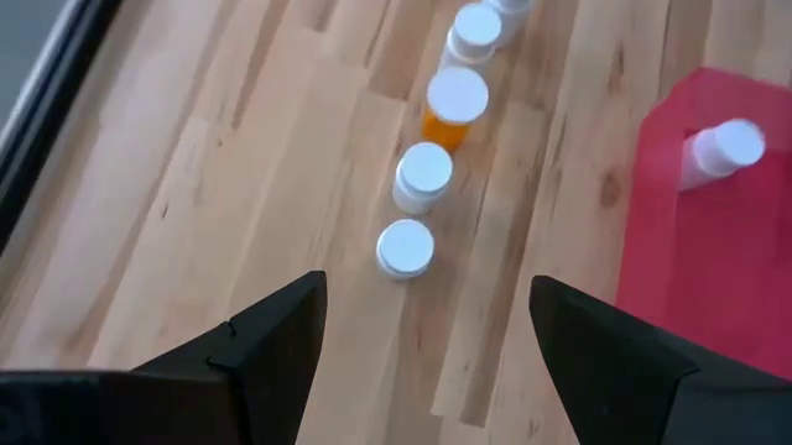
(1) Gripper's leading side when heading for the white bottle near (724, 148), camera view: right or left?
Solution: right
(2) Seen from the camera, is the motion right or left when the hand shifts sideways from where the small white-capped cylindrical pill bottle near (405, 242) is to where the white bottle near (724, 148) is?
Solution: right
